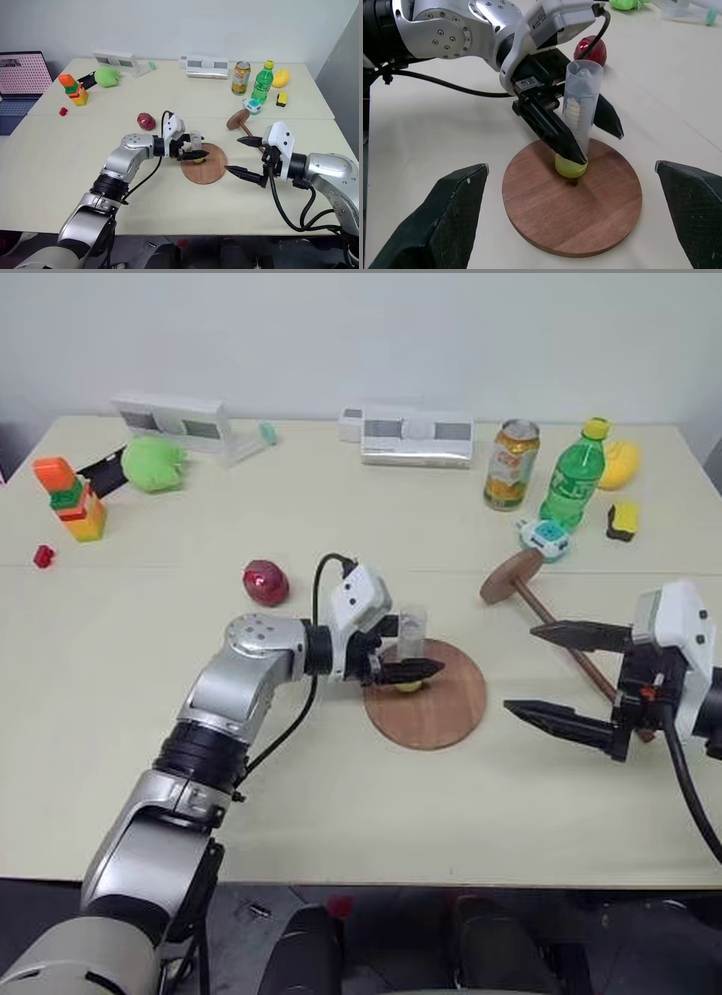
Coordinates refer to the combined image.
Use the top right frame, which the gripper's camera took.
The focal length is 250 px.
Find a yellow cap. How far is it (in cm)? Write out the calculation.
Location: (571, 166)
Edge pixels: (555, 164), (585, 171)
Size in pixels = sqrt((585 - 555)**2 + (171 - 164)**2) = 31 px
Real size ~ 3.1 cm
Distance = focal length * real size / size in pixels = 250 * 3.1 / 31 = 25.0 cm
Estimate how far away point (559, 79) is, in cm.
23.5
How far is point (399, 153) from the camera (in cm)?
30.0
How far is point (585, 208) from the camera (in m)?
0.237
